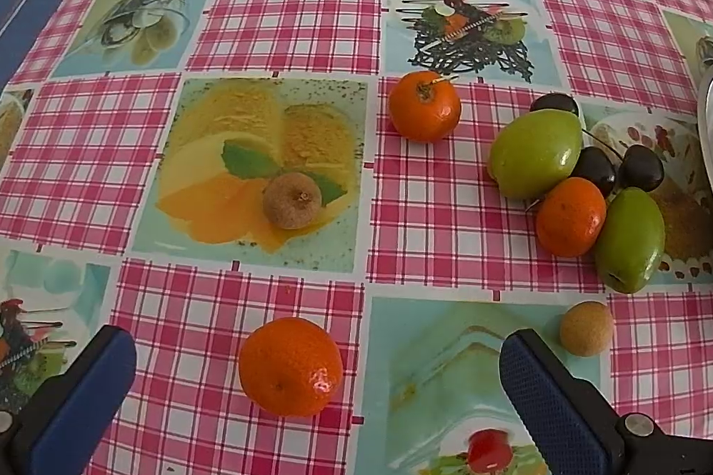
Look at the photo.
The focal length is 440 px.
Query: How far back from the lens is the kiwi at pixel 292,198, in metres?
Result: 0.192 metres
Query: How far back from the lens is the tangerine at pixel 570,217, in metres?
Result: 0.166 metres
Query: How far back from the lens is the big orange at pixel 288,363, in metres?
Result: 0.149 metres
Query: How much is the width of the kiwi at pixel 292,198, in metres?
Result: 0.026 metres
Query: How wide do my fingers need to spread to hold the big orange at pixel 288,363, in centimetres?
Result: 3.9 centimetres
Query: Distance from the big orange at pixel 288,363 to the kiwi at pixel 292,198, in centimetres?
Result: 7.3 centimetres
